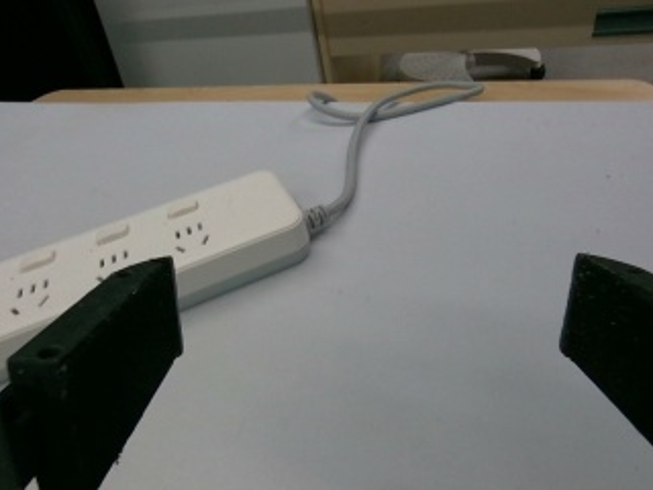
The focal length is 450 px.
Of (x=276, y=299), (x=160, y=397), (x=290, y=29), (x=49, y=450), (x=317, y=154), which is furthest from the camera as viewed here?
(x=290, y=29)

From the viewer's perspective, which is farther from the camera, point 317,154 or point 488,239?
point 317,154

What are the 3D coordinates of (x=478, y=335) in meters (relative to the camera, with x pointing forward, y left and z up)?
(0.193, -0.067, -0.040)

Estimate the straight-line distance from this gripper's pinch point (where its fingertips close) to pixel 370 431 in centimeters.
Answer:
8.7

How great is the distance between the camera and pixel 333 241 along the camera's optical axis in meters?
0.26

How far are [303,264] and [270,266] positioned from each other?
19 mm

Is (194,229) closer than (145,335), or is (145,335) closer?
(145,335)

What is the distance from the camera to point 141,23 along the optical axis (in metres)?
1.53

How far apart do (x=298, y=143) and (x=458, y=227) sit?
16.8 cm

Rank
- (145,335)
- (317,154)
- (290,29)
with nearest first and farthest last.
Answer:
(145,335) → (317,154) → (290,29)

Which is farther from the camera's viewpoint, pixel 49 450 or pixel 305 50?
pixel 305 50

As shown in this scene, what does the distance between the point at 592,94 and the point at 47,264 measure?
0.44m

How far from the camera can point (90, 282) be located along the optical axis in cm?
22.5

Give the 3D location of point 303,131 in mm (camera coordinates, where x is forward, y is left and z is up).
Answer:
(383, 20, 98)

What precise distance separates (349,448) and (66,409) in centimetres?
12.7

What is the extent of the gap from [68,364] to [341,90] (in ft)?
1.56

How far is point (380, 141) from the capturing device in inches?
13.64

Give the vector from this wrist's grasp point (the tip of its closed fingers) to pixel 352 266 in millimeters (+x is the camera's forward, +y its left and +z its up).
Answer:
(130, -4, -5)

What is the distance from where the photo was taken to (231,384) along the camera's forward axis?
19.6 centimetres

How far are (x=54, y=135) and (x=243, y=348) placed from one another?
1.349 ft

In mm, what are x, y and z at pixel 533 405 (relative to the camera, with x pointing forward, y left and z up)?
(166, -78, -60)

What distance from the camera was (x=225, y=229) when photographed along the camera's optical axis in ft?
0.79

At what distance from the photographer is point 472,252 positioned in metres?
0.23

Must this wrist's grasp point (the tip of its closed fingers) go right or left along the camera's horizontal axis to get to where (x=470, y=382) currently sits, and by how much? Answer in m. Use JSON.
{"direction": "right", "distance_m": 0.047}

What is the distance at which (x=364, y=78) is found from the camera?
5.678 ft

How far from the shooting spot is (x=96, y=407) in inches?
2.62

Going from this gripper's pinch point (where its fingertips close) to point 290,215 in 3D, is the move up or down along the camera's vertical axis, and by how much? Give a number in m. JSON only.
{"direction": "up", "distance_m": 0.023}
